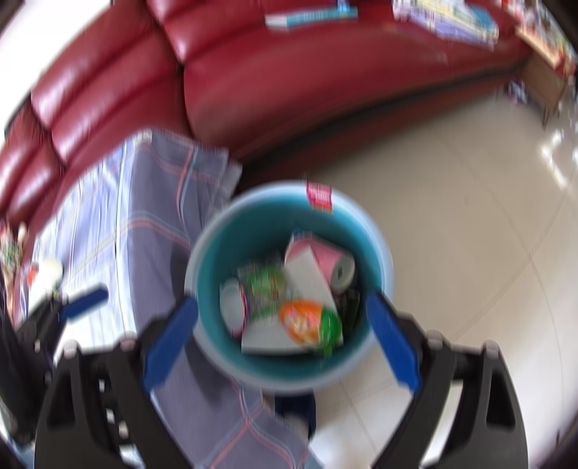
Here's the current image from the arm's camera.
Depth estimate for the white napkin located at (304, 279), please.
approx. 302 mm

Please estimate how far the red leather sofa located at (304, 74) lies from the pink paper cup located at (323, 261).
approx. 391 mm

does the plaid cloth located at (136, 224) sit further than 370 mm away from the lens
no

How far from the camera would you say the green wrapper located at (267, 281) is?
approx. 302 mm

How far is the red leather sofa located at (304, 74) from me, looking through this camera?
approx. 404 mm

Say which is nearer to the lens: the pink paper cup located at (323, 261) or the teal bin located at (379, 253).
the teal bin

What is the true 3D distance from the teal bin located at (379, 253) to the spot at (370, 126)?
approx. 481 mm

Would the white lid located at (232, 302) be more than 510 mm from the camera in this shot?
no

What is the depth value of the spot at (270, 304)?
approx. 290 mm

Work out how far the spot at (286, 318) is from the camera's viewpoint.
approx. 275 mm

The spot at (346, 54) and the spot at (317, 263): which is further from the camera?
the spot at (346, 54)

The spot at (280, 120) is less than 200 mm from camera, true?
no

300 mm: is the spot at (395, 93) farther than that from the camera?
yes

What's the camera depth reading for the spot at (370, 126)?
approx. 554 mm

